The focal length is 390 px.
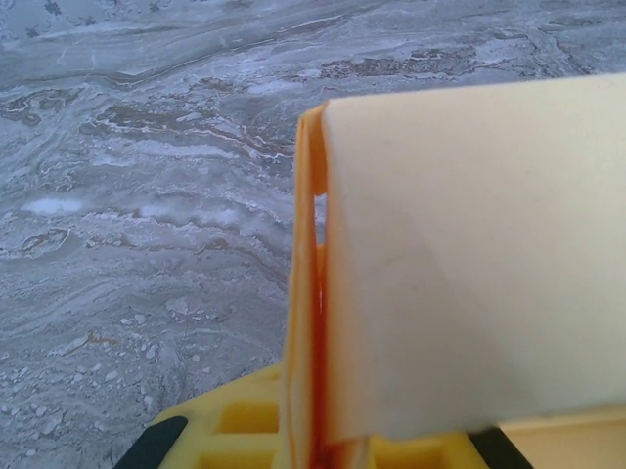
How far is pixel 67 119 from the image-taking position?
0.258m

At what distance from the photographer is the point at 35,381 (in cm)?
14.3

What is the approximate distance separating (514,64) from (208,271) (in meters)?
0.258

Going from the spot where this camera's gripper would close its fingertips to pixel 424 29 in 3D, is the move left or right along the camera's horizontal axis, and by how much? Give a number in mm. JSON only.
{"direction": "right", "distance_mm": 89}

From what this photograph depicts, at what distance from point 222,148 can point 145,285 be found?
9.8 centimetres

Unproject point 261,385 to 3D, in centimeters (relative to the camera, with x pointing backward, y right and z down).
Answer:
(-7.4, -1.1, 2.9)

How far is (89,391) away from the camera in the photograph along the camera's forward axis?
139mm

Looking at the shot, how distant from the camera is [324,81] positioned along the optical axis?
0.896ft

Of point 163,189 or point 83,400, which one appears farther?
point 163,189

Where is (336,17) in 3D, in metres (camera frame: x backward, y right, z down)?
(-0.346, 0.017, -0.198)

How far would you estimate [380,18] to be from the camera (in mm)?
339

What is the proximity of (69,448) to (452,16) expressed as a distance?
394mm

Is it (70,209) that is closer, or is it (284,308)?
(284,308)

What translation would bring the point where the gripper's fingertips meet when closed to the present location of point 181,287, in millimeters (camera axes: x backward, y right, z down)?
(-73, -60, -12)

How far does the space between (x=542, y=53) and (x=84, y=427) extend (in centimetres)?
35.7

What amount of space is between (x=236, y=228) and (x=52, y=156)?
138 millimetres

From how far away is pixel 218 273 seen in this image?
0.559 ft

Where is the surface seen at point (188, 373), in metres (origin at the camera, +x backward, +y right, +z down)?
(-0.142, -0.048, 0.052)

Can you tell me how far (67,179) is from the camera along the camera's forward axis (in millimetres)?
218

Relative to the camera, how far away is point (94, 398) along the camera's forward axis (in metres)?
0.138

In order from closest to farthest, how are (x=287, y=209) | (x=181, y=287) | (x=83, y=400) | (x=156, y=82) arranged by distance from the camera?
(x=83, y=400)
(x=181, y=287)
(x=287, y=209)
(x=156, y=82)

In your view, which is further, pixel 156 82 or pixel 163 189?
pixel 156 82

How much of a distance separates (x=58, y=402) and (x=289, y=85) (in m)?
0.226

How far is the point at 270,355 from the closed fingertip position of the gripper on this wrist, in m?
0.057

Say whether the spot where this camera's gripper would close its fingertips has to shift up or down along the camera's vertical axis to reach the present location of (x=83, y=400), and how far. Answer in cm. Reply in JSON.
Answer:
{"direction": "down", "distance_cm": 2.5}

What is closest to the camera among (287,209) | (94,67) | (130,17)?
(287,209)

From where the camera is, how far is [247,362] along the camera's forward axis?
0.472 feet
